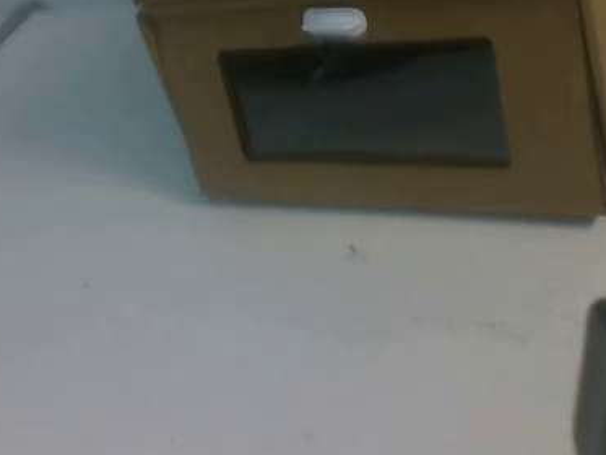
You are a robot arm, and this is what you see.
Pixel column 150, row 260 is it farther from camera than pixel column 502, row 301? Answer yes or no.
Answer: Yes
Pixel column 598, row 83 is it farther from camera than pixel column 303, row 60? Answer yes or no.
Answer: No
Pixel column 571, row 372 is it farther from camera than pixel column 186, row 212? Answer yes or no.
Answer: No
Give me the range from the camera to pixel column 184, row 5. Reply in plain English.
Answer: The picture puts pixel column 184, row 5 at a depth of 545 millimeters.
